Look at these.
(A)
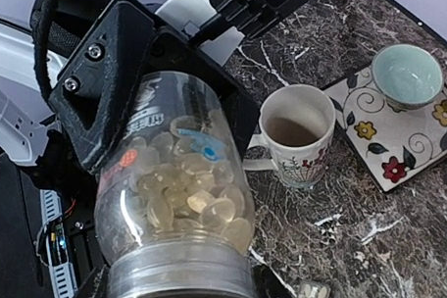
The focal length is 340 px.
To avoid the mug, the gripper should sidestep left.
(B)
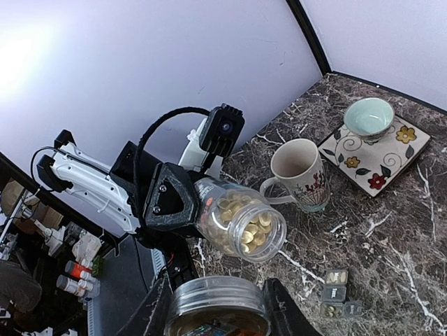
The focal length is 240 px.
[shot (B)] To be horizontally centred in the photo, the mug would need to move left.
